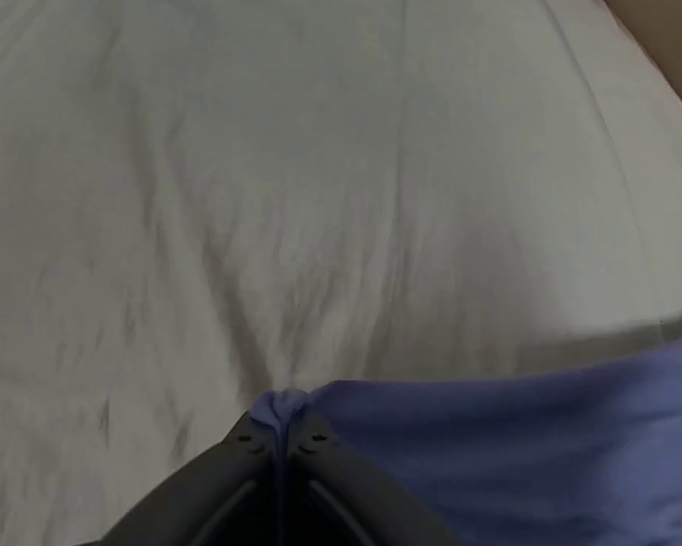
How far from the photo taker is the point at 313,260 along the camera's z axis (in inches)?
7.65

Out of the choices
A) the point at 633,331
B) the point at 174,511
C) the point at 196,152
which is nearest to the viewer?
the point at 174,511

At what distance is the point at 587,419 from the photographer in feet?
0.612

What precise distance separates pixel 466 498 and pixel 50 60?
1.086 ft

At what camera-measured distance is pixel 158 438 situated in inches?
5.60

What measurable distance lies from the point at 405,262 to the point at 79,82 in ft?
0.693

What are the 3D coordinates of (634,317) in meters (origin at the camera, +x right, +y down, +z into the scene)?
(0.205, 0.035, 0.252)

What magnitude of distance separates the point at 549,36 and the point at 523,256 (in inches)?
13.96

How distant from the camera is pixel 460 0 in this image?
15.01 inches

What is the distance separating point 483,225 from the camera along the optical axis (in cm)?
23.8

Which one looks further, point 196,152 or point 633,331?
point 633,331

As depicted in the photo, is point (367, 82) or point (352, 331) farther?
point (367, 82)

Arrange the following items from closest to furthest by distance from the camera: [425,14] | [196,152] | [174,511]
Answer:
[174,511] → [196,152] → [425,14]

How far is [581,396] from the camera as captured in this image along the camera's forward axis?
0.188 metres

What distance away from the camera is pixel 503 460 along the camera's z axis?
0.176 m

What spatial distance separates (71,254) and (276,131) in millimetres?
125

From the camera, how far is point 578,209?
27.7 centimetres

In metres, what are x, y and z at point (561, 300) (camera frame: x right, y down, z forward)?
(0.132, 0.018, 0.234)

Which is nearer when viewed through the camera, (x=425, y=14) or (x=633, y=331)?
(x=633, y=331)

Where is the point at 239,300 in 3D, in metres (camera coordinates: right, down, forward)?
(-0.043, 0.012, 0.175)

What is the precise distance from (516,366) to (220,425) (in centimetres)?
14.6

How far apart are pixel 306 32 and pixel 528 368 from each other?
0.262 metres

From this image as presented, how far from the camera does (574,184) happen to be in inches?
11.40
